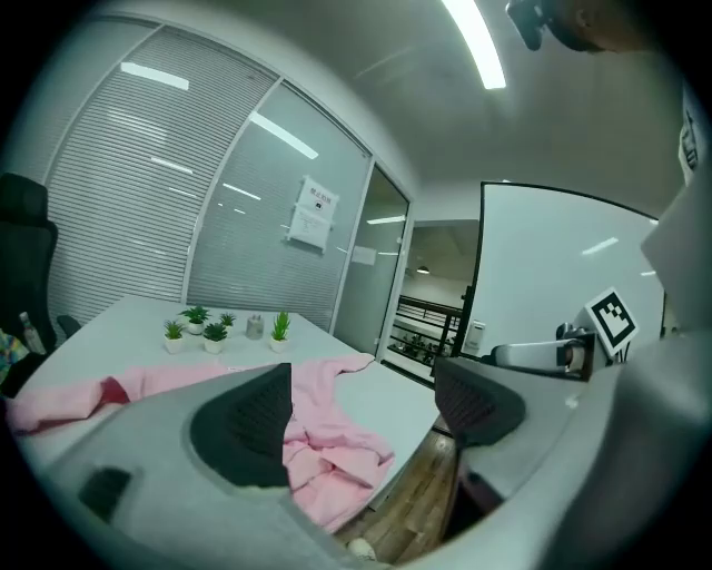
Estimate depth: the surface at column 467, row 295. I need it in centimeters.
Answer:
70.8 centimeters
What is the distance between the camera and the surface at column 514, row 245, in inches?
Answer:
23.7 inches
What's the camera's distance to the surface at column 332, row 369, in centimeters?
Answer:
51.6 centimeters
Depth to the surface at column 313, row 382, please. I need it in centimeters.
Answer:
39.5 centimeters
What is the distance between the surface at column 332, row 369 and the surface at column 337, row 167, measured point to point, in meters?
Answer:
1.455 meters
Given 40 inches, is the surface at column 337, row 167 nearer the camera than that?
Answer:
nope
